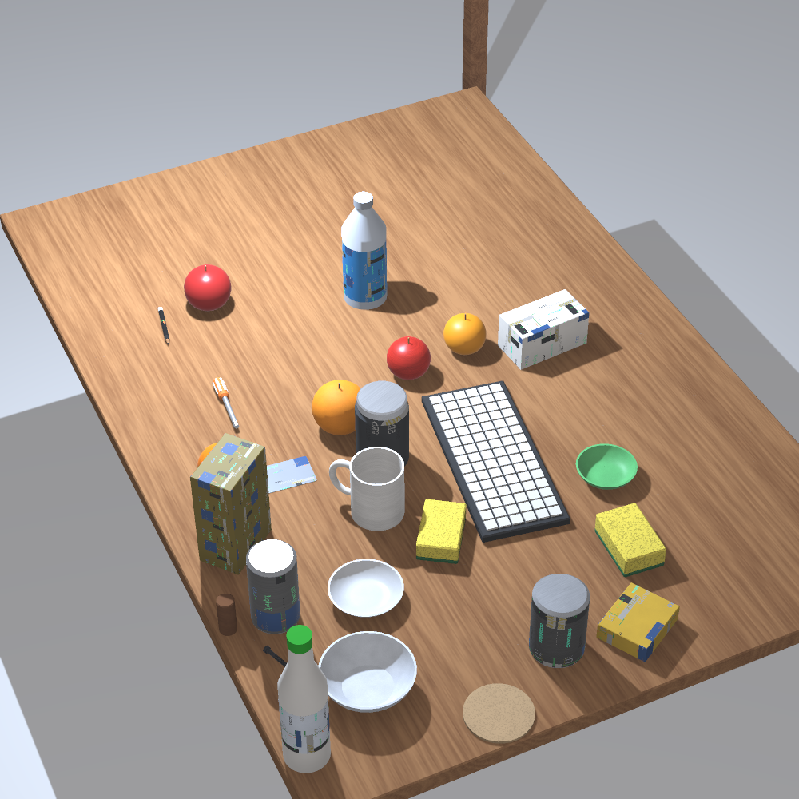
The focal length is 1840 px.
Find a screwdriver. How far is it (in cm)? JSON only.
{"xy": [224, 397], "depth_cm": 277.2}
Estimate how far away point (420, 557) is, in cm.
254.3
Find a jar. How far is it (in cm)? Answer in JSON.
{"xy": [383, 418], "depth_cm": 258.7}
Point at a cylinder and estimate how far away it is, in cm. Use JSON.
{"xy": [226, 614], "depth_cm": 241.8}
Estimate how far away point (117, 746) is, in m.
3.198
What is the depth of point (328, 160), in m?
3.236
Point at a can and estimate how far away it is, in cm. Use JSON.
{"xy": [273, 586], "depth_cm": 238.1}
